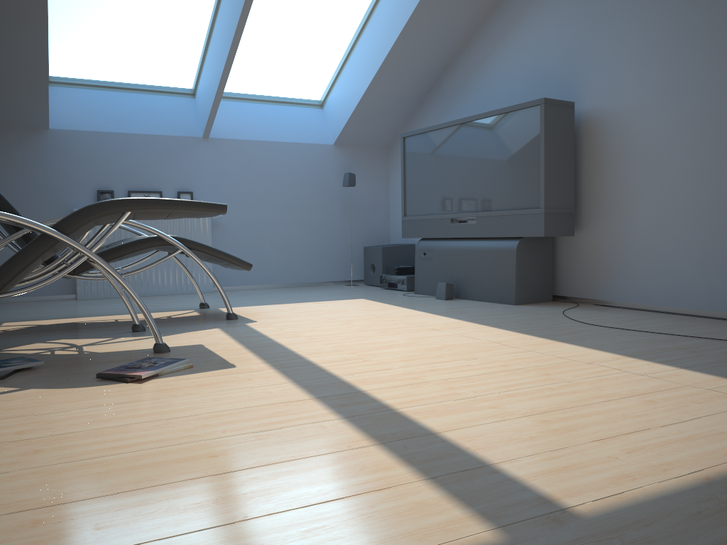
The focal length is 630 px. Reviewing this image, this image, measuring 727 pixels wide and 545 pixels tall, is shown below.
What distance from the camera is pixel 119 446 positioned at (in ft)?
5.19

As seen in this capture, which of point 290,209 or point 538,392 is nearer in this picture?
point 538,392

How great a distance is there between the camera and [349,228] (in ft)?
22.5

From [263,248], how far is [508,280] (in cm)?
277

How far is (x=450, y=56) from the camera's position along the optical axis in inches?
230

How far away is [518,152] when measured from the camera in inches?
179

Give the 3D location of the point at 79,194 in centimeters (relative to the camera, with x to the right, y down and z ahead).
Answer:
(-254, -70, 562)

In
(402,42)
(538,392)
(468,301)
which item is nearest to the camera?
(538,392)

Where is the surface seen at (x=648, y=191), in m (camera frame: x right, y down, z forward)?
(1.84, -0.52, 4.07)

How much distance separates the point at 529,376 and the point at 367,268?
4.38 m

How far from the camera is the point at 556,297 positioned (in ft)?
15.9

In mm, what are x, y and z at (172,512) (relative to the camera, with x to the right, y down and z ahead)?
(-363, 456, 1194)

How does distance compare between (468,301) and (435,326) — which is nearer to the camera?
(435,326)

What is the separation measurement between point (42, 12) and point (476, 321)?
12.0 feet

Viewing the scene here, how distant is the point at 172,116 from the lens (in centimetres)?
607

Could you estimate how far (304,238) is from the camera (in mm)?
6617

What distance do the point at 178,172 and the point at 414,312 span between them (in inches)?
119

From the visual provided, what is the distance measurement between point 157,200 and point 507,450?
207 centimetres

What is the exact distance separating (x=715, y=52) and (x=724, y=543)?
3429mm

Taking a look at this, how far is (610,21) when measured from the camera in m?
4.28

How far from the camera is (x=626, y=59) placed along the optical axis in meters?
4.18

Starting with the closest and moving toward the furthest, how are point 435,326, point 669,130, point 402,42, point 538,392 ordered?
point 538,392
point 435,326
point 669,130
point 402,42
